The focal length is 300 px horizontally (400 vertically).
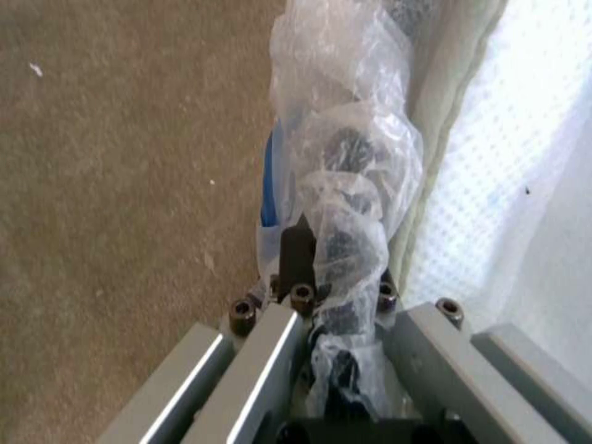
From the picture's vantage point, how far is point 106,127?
1.197 feet

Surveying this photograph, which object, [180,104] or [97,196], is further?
[180,104]

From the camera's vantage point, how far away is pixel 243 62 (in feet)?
1.387

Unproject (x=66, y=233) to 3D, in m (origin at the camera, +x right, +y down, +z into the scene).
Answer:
(-0.255, 0.008, 0.332)

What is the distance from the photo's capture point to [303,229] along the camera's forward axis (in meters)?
0.121

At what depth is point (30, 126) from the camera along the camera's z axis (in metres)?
0.347

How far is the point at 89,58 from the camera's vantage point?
0.378m

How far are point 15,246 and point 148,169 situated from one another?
0.480 feet

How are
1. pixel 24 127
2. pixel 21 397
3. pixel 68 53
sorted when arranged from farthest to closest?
pixel 68 53 > pixel 24 127 > pixel 21 397

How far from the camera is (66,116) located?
35.7cm

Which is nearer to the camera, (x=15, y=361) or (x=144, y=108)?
(x=15, y=361)

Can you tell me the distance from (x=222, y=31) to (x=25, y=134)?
0.258m

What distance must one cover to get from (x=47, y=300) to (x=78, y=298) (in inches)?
1.17

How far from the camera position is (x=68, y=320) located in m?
0.314

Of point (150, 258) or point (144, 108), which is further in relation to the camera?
point (144, 108)

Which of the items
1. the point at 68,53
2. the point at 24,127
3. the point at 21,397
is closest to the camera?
the point at 21,397

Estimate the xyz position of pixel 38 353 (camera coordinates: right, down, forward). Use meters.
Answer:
(-0.262, 0.099, 0.303)

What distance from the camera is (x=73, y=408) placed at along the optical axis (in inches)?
11.76

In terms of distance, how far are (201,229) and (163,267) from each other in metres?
0.054

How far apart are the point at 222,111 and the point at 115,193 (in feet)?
0.498

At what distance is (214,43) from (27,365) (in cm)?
35.6

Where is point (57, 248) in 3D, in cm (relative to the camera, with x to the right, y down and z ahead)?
(-26.2, 2.0, 32.6)

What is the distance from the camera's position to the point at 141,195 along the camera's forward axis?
0.357 m
